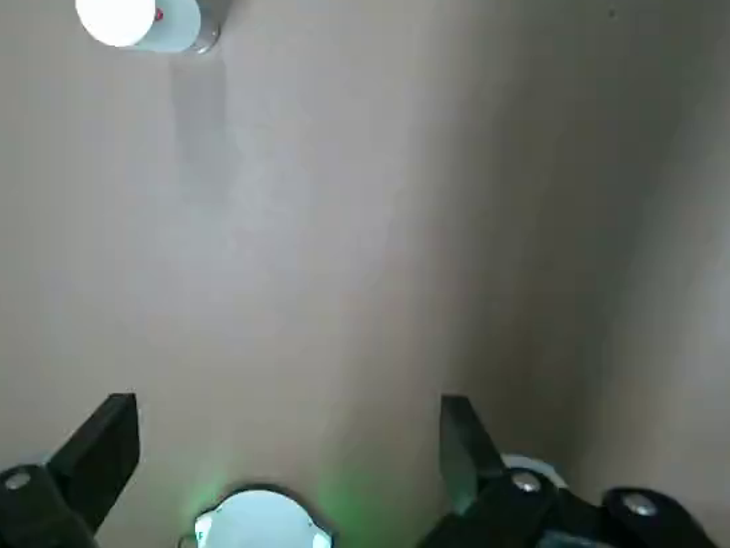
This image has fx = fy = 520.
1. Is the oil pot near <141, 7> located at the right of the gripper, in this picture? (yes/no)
no
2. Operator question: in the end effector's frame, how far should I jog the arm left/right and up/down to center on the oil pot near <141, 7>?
You'd move 125 millimetres left and 185 millimetres up.
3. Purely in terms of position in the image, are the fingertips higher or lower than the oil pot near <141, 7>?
The fingertips are lower in the image.
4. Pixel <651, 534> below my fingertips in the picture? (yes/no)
Yes.
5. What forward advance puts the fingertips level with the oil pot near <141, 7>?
Roughly 238 millimetres ahead of the tips.
